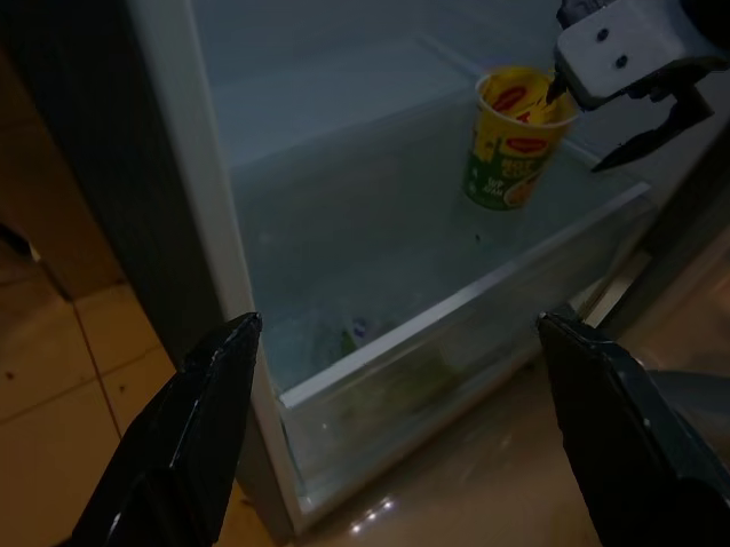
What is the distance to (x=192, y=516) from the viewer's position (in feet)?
0.232

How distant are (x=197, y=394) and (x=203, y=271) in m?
0.093

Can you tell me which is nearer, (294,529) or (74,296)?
(294,529)

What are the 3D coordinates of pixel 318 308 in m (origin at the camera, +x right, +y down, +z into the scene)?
(-0.057, 0.044, 0.573)

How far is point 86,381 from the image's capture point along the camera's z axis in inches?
27.93

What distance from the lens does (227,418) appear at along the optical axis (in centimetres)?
8.5

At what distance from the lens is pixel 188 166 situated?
12.5 centimetres

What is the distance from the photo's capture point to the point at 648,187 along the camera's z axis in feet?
1.631

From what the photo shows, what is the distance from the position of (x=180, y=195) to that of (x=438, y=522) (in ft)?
1.793

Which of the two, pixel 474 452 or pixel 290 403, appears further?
pixel 474 452

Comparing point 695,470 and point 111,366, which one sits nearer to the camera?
point 695,470

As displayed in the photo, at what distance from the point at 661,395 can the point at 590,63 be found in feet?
0.809

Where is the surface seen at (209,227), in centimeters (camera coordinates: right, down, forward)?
(-4.8, -1.4, 14.3)

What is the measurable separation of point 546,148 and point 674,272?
0.264 meters

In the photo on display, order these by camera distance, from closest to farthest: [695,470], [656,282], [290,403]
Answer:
[695,470] → [290,403] → [656,282]

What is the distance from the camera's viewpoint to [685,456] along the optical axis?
0.064 m

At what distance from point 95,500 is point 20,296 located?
93.7cm

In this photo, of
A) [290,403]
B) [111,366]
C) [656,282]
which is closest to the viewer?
[290,403]

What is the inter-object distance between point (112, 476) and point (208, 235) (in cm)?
9.2

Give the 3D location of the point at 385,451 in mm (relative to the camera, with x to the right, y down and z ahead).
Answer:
(23, 202, 521)

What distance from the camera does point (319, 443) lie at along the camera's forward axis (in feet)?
1.319

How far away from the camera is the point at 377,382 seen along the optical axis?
376 mm

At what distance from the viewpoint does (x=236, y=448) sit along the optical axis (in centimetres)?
9.0
